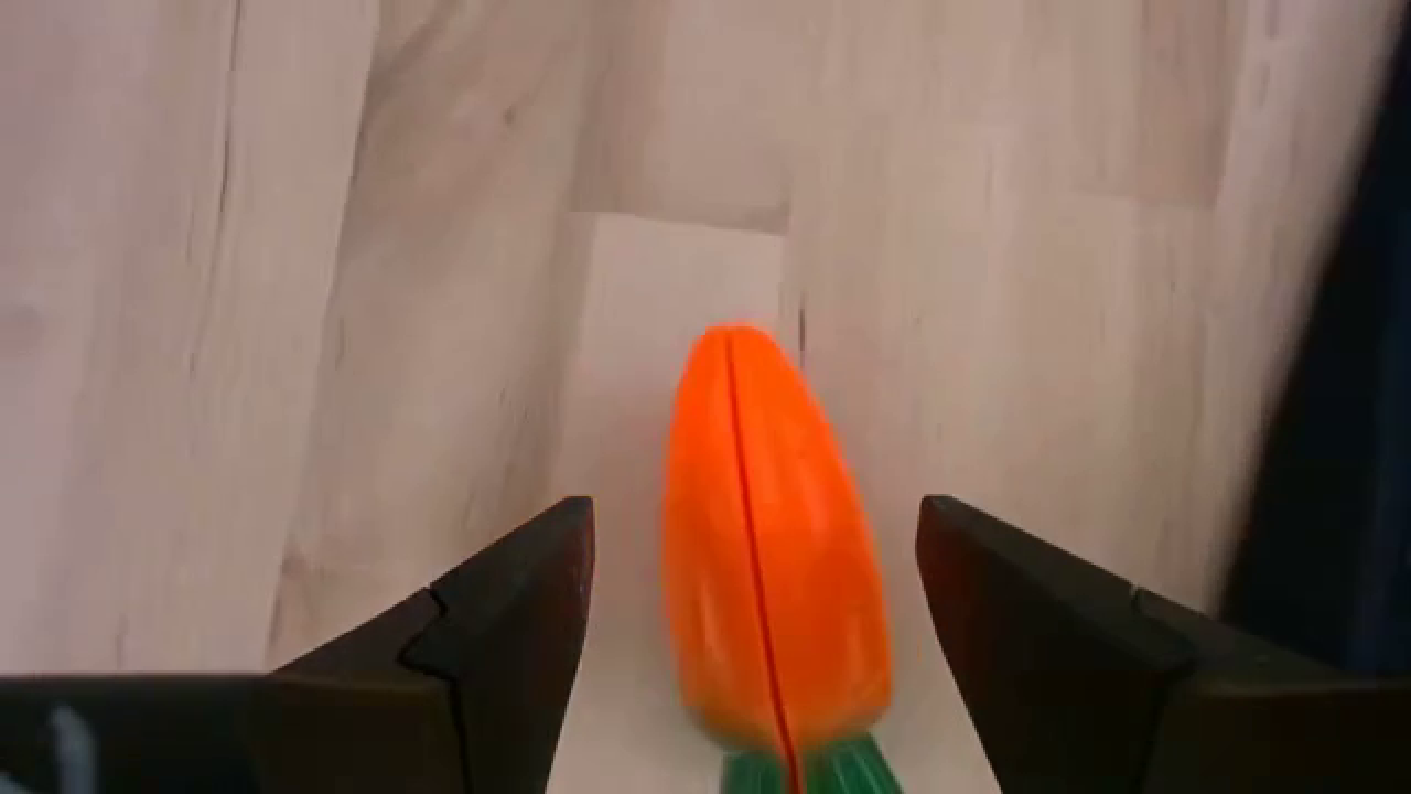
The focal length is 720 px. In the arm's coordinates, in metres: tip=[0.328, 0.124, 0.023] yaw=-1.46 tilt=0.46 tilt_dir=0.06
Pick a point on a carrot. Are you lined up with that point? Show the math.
Carrot: pixel (777, 550)
Where the gripper would land: (763, 521)
Error right in the picture ≈ 0.001 m
Error up in the picture ≈ -0.005 m
Picture right, in the arm's axes = (cos(yaw), sin(yaw)) = (cos(-1.46), sin(-1.46)) = (0.111, -0.994)
Picture up, in the arm's axes = (-sin(yaw), cos(yaw)) = (0.994, 0.111)
Move = error right * picture right + error up * picture up = 0.001 * (0.111, -0.994) + (-0.005) * (0.994, 0.111) = (-0.005, -0.002) m
Goal = tip + move = (0.328, 0.124) + (-0.005, -0.002) = (0.323, 0.122) m
Distance to move = sqrt((-0.005)^2 + (-0.002)^2) = 0.005 m
Lined up (within 0.02 m)? 0.005 < 0.02, so yes
